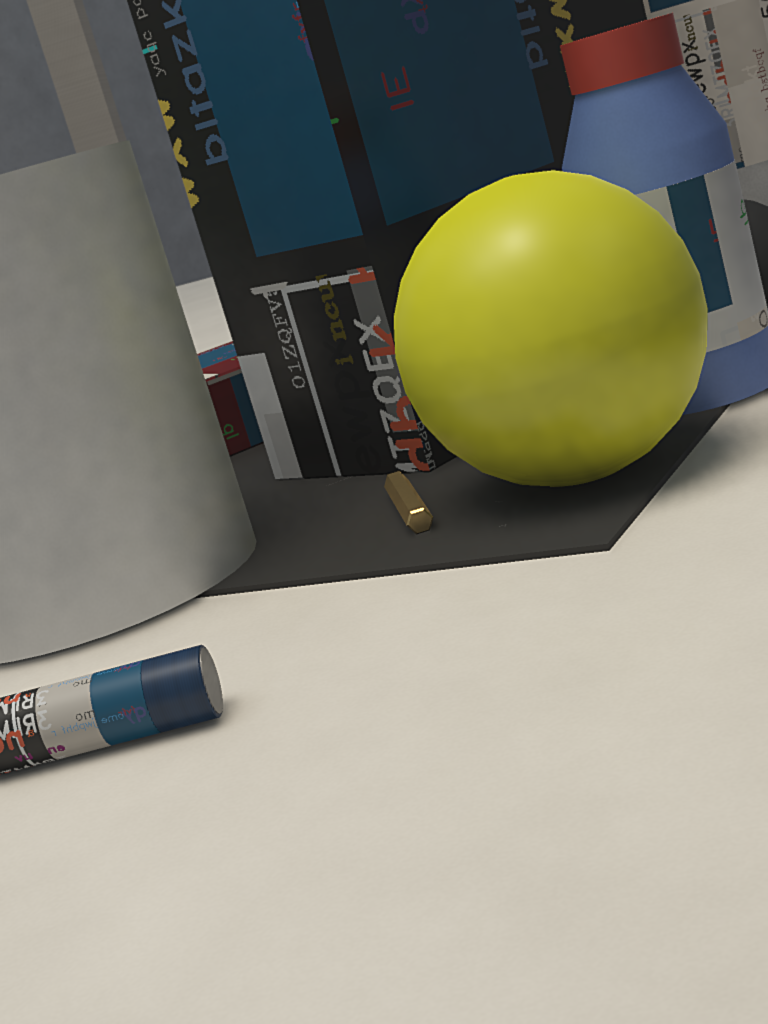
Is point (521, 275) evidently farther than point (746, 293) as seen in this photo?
No

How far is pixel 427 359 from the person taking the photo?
34.8cm

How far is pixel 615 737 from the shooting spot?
0.783 feet

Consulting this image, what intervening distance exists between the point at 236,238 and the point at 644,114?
121mm

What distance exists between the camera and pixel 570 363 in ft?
1.093

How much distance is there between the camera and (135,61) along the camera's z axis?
4.245 meters

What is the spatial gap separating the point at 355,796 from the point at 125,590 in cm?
13.3

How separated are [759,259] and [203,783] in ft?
0.922

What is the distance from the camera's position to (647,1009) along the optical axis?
0.171m

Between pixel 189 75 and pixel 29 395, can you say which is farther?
pixel 189 75

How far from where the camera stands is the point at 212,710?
11.39 inches

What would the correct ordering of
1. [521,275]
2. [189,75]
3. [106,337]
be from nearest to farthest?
[521,275] < [106,337] < [189,75]

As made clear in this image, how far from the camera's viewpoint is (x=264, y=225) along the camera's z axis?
431 mm

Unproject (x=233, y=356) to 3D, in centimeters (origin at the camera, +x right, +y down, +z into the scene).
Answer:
(-5.4, -5.6, 55.3)

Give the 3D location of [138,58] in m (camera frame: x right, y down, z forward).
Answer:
(-0.675, -1.247, 4.251)

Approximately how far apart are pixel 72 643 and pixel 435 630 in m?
0.099

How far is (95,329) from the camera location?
354mm

